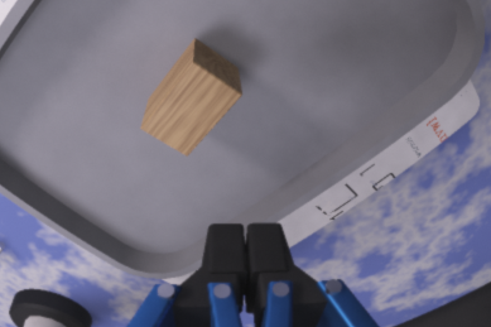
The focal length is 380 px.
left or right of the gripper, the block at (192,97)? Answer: Left
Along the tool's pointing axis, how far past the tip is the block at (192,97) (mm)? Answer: 74 millimeters
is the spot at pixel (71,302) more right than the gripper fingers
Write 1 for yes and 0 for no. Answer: 0
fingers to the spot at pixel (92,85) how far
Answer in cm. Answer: 13.2 centimeters
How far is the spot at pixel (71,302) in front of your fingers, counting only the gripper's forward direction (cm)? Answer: 10.0 centimeters
